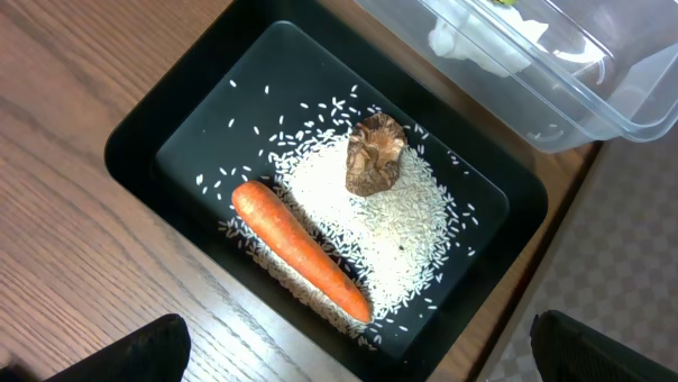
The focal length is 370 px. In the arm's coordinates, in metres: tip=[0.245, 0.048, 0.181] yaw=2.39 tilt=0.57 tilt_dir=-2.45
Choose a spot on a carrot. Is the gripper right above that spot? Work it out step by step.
Carrot: at (263, 211)
Spot straight below the gripper: (341, 274)
Error right in the picture ≈ -0.054 m
Error up in the picture ≈ 0.044 m
Picture right, in the arm's axes = (cos(yaw), sin(yaw)) = (cos(2.39), sin(2.39)) = (-0.731, 0.683)
Picture up, in the arm's axes = (-sin(yaw), cos(yaw)) = (-0.683, -0.731)
Move = error right × picture right + error up × picture up = -0.054 × (-0.731, 0.683) + 0.044 × (-0.683, -0.731) = (0.009, -0.069) m
New position = tip + move = (0.245, 0.048) + (0.009, -0.069) = (0.254, -0.021) m
Distance to move = √(0.009² + (-0.069)²) = 0.070 m
Lined up (within 0.02 m)? 0.070 ≥ 0.02, so no
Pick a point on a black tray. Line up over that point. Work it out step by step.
Black tray: at (277, 45)
Spot straight below the gripper: (341, 274)
Error right in the picture ≈ -0.053 m
Error up in the picture ≈ 0.182 m
Picture right, in the arm's axes = (cos(yaw), sin(yaw)) = (cos(2.39), sin(2.39)) = (-0.731, 0.683)
Picture up, in the arm's axes = (-sin(yaw), cos(yaw)) = (-0.683, -0.731)
Move = error right × picture right + error up × picture up = -0.053 × (-0.731, 0.683) + 0.182 × (-0.683, -0.731) = (-0.086, -0.169) m
New position = tip + move = (0.245, 0.048) + (-0.086, -0.169) = (0.159, -0.121) m
Distance to move = √((-0.086)² + (-0.169)²) = 0.190 m
Lined up before the move (within 0.02 m)? 0.190 ≥ 0.02, so no
